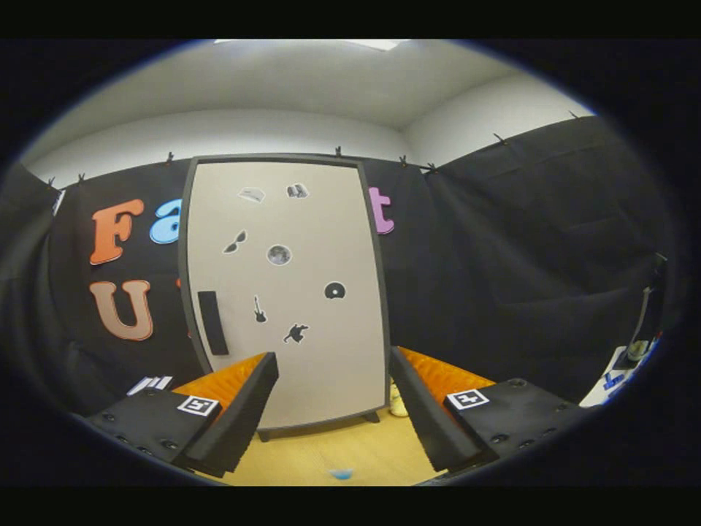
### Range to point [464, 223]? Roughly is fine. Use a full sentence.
The distance between the lens and point [464, 223] is 114 cm.

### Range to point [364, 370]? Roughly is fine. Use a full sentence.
The distance between the lens and point [364, 370] is 44 cm.

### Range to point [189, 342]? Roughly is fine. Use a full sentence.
The distance between the lens and point [189, 342] is 68 cm.

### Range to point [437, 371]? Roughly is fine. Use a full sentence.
The distance between the lens and point [437, 371] is 11 cm.

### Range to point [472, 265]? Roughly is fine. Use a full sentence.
The distance between the lens and point [472, 265] is 112 cm.

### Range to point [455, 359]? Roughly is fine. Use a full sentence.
The distance between the lens and point [455, 359] is 113 cm.

